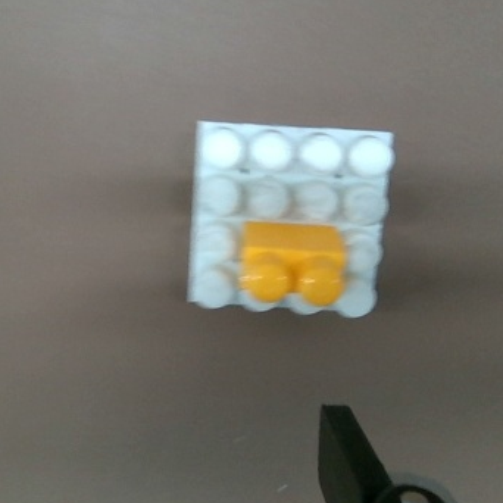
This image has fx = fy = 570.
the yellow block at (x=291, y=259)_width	6.4 centimetres
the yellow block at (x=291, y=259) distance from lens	35.2 centimetres
